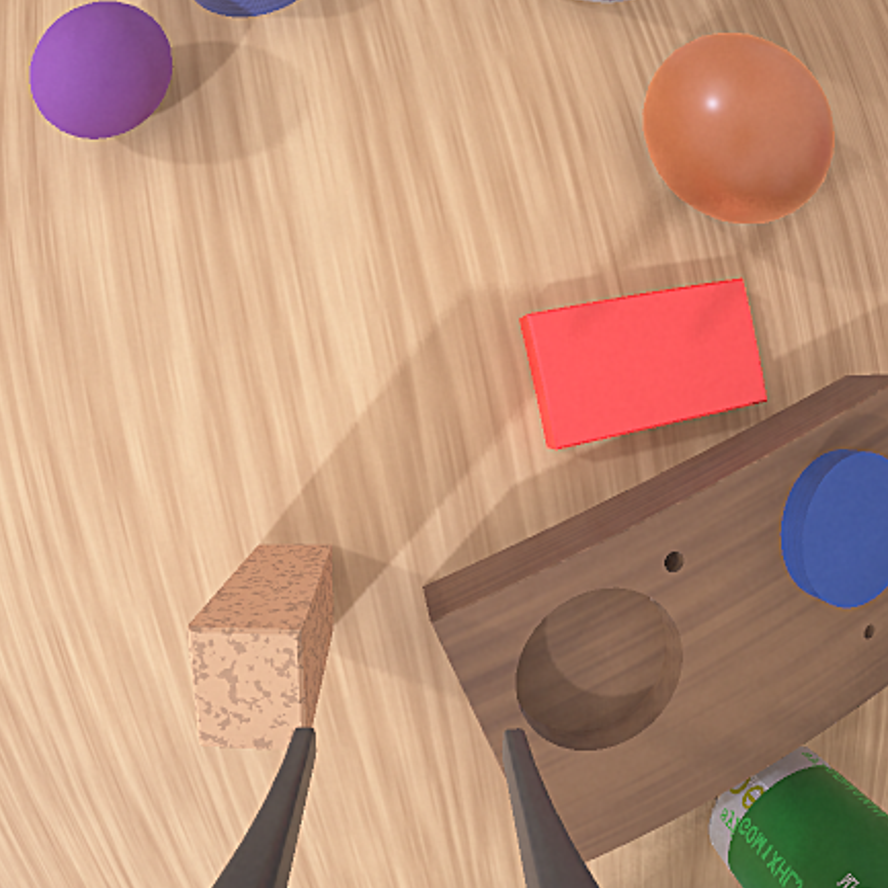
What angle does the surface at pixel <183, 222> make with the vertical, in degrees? around 90°
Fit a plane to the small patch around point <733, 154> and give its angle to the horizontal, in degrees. around 52°
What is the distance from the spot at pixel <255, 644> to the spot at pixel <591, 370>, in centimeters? around 12 centimeters
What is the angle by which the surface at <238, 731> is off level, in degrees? around 0°
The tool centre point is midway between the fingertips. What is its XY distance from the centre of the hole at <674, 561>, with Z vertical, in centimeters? around 7 centimeters
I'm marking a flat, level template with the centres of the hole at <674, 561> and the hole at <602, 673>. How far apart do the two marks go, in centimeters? around 3 centimeters
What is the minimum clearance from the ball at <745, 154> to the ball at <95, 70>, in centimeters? around 13 centimeters
